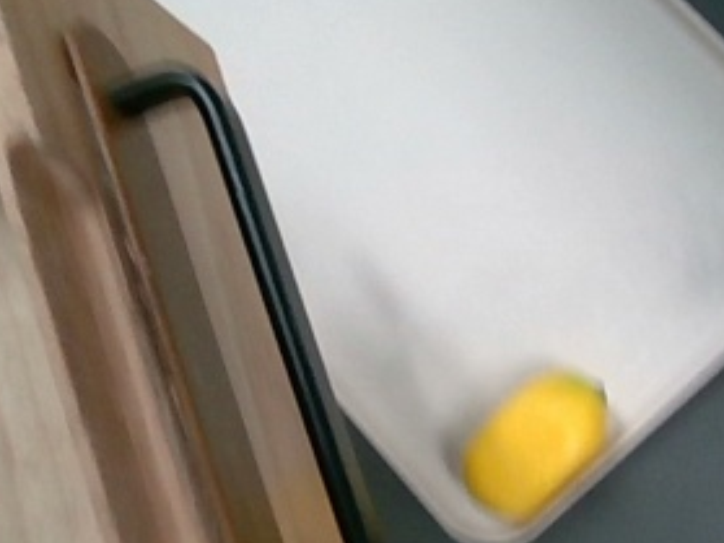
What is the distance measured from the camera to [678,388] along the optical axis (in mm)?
481

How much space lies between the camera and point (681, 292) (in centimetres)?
48.8

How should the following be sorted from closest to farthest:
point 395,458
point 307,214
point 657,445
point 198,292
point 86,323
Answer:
1. point 86,323
2. point 198,292
3. point 657,445
4. point 395,458
5. point 307,214

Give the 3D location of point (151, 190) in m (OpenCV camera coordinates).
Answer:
(-0.047, -0.018, 0.243)

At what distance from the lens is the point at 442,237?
53.4 centimetres

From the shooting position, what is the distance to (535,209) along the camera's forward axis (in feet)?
1.702

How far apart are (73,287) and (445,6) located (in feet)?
1.258

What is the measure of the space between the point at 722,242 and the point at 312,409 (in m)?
0.316

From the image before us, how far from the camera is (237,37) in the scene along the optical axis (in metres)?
0.588

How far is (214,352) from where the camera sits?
240mm

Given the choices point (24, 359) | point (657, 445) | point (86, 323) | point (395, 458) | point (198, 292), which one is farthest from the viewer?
point (395, 458)

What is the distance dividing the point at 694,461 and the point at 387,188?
21.5 centimetres

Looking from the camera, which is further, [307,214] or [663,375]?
[307,214]

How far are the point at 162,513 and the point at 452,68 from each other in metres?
0.385

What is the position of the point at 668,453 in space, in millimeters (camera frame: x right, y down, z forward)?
(153, 90, 482)

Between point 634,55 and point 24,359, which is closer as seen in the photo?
point 24,359

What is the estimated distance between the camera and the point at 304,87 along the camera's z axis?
570mm

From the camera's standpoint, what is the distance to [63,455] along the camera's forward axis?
0.341 meters

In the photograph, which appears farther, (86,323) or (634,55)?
(634,55)

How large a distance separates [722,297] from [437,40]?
203mm

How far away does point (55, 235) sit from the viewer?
21.0cm

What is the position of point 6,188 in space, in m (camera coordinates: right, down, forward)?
(-0.067, -0.015, 0.206)

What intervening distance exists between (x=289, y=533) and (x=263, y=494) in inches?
0.53
